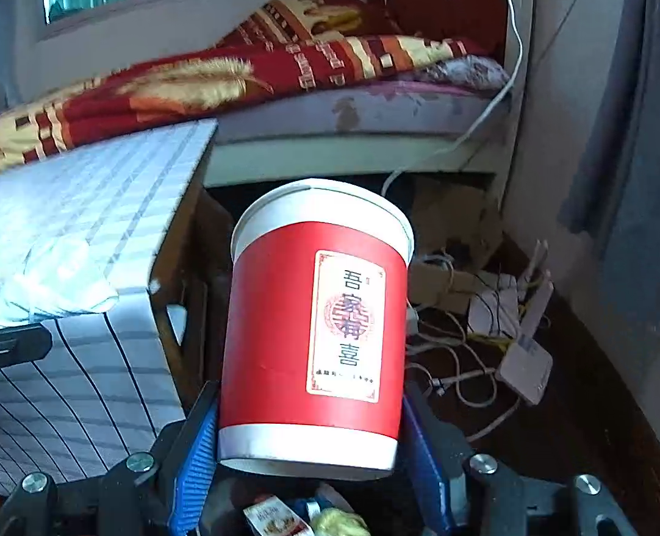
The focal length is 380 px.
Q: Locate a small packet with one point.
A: (277, 524)
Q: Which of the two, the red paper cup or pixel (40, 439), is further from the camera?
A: pixel (40, 439)
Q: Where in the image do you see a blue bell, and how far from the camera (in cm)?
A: no blue bell visible
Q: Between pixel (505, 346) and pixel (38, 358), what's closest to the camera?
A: pixel (38, 358)
